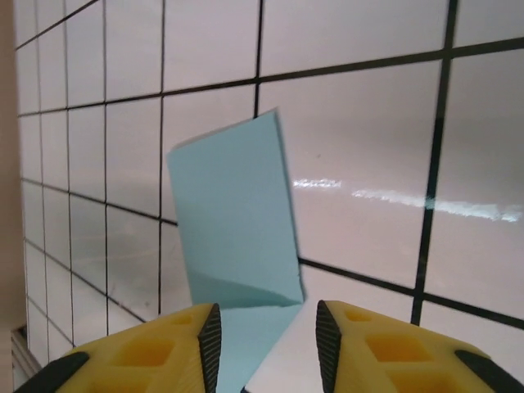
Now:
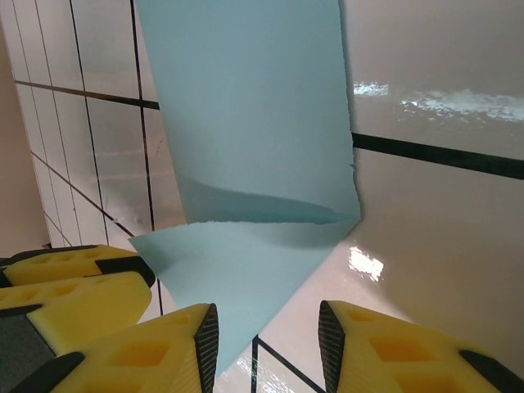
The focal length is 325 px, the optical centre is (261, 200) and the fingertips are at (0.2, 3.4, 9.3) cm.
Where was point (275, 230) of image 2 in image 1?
[256, 311]
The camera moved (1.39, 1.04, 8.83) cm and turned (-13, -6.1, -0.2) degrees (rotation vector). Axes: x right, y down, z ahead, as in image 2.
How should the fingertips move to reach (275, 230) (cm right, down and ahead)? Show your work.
Match in image 1: (256, 311)
Lens distortion: small
Corrected for the turn = (256, 311) rotated by (13, 6.1, 0.2) degrees = (290, 234)
Shift in x = 290 − 275 = 15 px
Pixels from centre = 290 − 261 = 29 px
Depth = (focal length × move right − pixels from centre × move ahead) / shift = (325 × 1.39 − 29 × 8.83) / 15 = (451.75 − 256.07) / 15 = 195.68 / 15 = 13.0 cm
Right of the camera = (x − centre x) × depth / focal length = (275 − 261) × 13.0 / 325 = 0.6 cm
Down from the camera = (y − centre y) × depth / focal length = (230 − 200) × 13.0 / 325 = 1.2 cm
From the fingertips = (right, down, depth) − fingertips = (0.6, 1.2, 13.0) − (0.2, 3.4, 9.3) = (0.4, -2.2, 3.7) cm
Would the fingertips close on that exact spot? no
